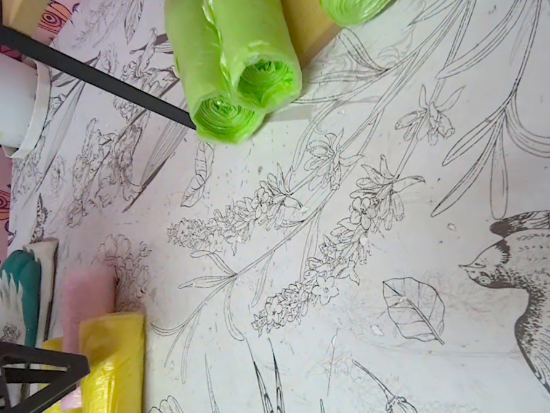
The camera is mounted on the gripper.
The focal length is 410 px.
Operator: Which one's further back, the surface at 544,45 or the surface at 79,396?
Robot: surface at 79,396
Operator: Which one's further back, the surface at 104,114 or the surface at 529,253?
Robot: surface at 104,114
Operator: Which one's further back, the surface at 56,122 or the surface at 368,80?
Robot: surface at 56,122
